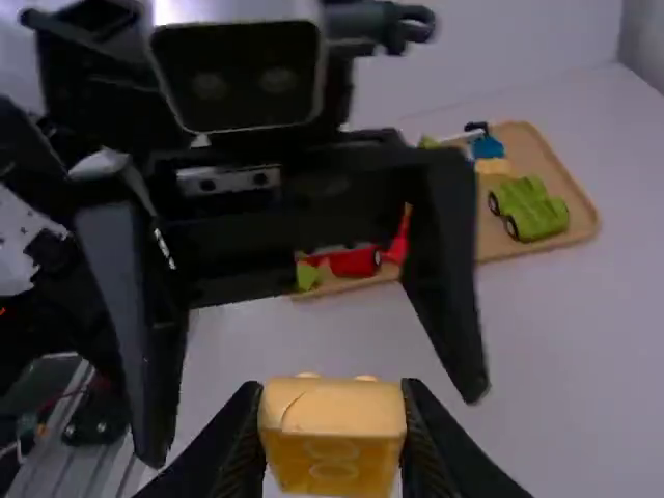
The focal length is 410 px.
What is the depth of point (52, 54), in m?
0.186
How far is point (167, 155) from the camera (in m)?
0.151
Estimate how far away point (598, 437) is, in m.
0.305
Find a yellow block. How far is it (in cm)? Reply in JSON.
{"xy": [332, 430], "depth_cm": 8.1}
